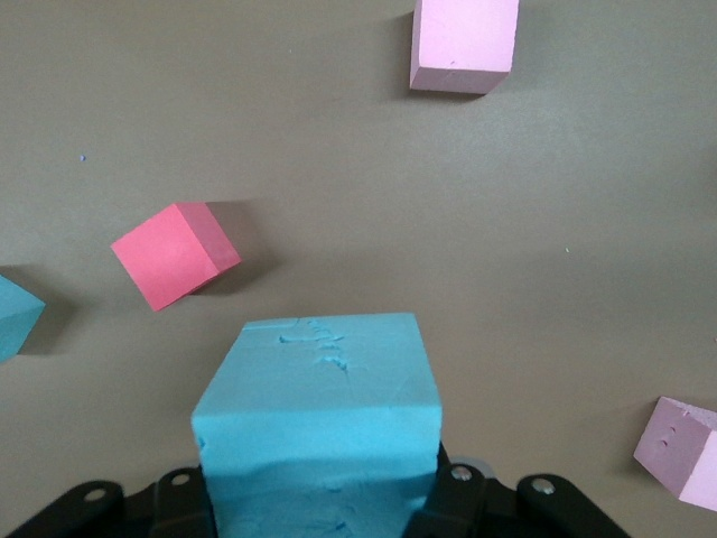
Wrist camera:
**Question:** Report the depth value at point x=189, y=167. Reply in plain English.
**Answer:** Depth: 365 mm.

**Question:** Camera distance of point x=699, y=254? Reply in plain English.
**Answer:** Around 360 mm.

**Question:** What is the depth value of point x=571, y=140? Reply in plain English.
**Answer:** It's roughly 350 mm from the lens.

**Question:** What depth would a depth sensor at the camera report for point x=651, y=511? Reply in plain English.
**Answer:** It's 396 mm away.

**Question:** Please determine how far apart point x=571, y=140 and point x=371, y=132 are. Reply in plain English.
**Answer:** Around 163 mm, point to point.

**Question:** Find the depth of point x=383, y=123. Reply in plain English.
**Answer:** 354 mm, roughly.

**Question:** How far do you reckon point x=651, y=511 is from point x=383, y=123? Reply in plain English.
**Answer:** Around 425 mm.

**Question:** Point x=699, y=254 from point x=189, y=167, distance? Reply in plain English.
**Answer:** Just about 435 mm.

